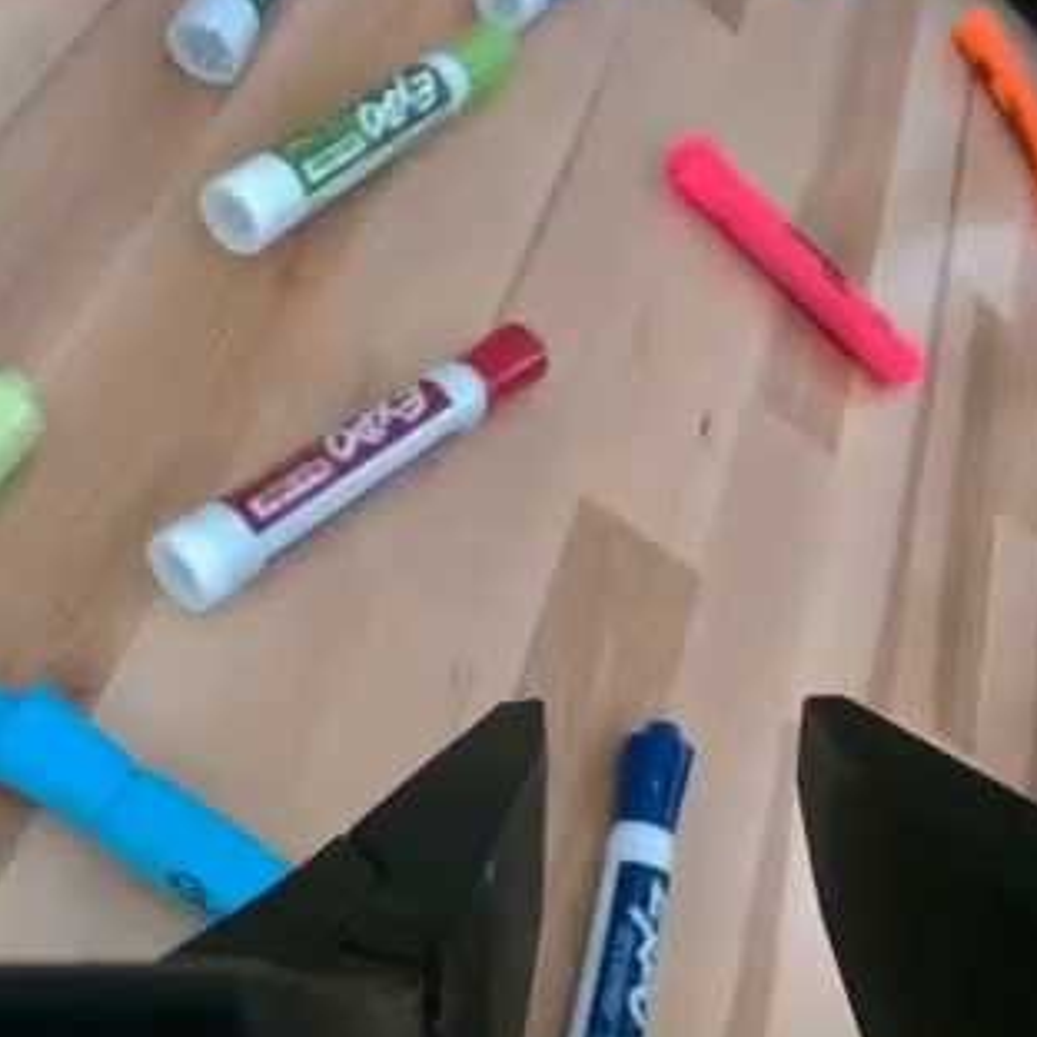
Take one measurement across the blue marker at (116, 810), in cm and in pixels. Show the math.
Actual size ≈ 1.5 cm
Endpoints: (99, 838), (144, 769)
Size in the image = √((144 − 99)² + (838 − 769)²) = 82 px
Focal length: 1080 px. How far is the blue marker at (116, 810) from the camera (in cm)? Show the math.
Distance = focal length × actual size / size in the image = 1080 × 1.5 / 82 = 19.8 cm
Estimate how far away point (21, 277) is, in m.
0.23
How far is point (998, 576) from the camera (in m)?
0.42
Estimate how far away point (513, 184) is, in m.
0.32
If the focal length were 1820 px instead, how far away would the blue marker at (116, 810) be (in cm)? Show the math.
Distance = focal length × actual size / size in the image = 1820 × 1.5 / 82 = 33.3 cm
